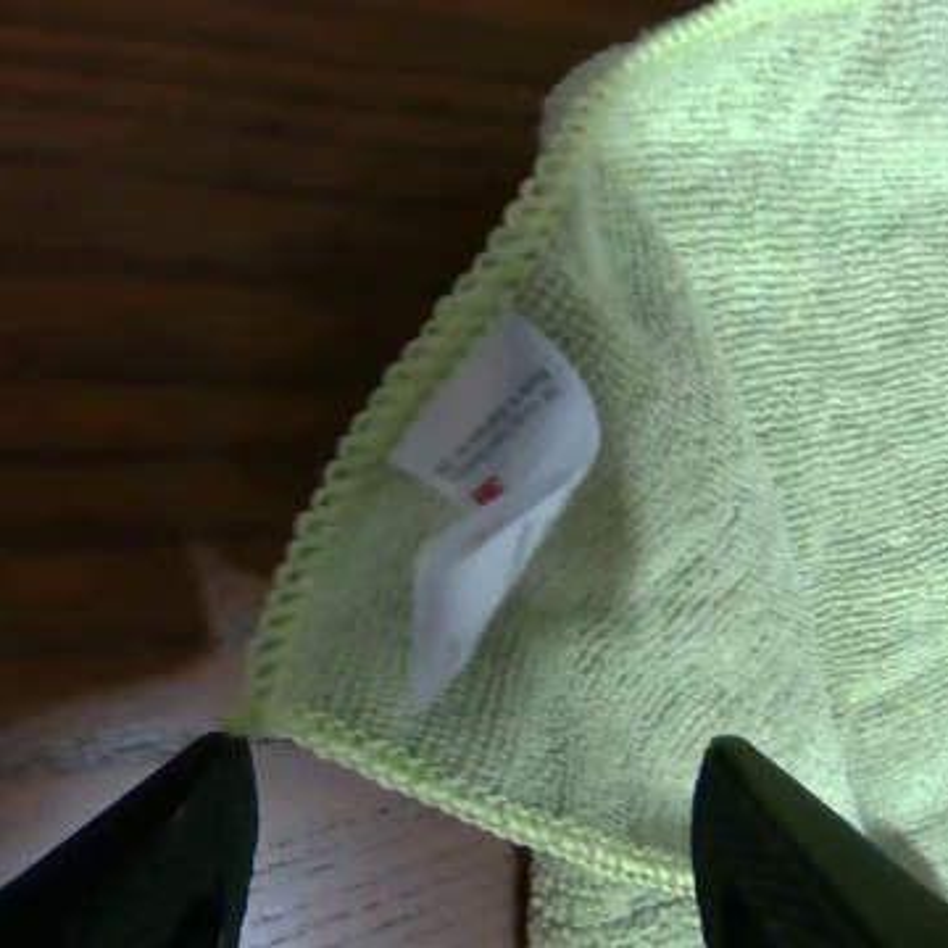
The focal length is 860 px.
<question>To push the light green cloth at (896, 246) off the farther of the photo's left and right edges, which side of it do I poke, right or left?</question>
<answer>right</answer>
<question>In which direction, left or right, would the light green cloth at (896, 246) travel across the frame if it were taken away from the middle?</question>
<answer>right</answer>
